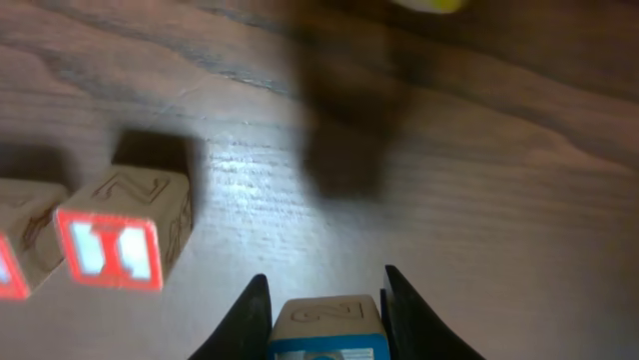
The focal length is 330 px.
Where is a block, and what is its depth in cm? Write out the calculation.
Pixel: (329, 328)
Endpoints: (274, 327), (382, 327)
Span in the image = 382 - 274 = 108 px
Real span ≈ 2.7 cm
Depth = focal length × real span / span in the image = 330 × 2.7 / 108 = 8.3 cm
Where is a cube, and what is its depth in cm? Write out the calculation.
Pixel: (30, 198)
Endpoints: (33, 181), (33, 291)
Span in the image = 291 - 181 = 110 px
Real span ≈ 4.0 cm
Depth = focal length × real span / span in the image = 330 × 4.0 / 110 = 12.0 cm
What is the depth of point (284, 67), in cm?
10.4
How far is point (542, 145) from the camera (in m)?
0.117
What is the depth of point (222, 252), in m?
0.140
